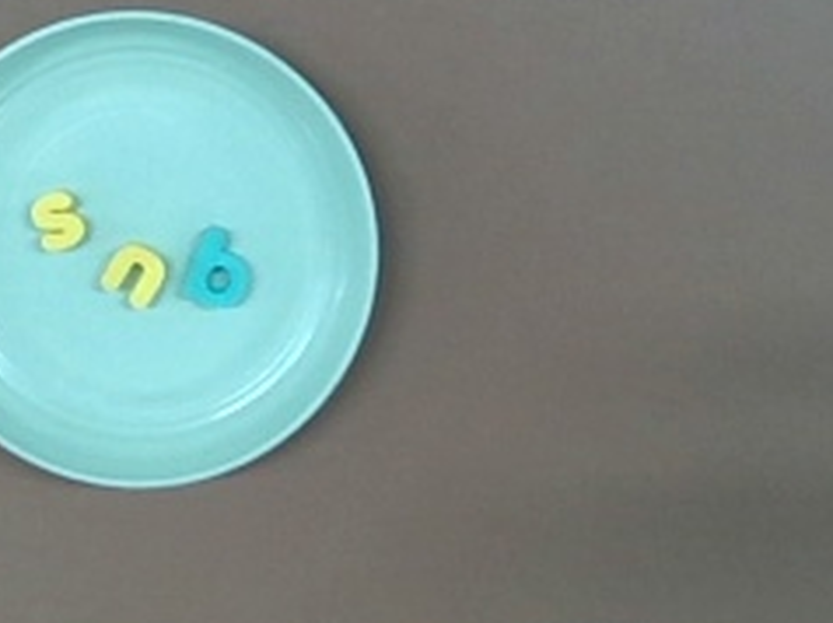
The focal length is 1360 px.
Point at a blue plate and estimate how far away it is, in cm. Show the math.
Pixel: (180, 131)
Opposite edges: (136, 12), (136, 484)
Size in pixels = 484 - 12 = 472 px
True size ~ 20.0 cm
Depth = focal length * true size / size in pixels = 1360 * 20.0 / 472 = 57.6 cm
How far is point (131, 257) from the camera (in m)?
0.575
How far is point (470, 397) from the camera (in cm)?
59.2
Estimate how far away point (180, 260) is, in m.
0.580
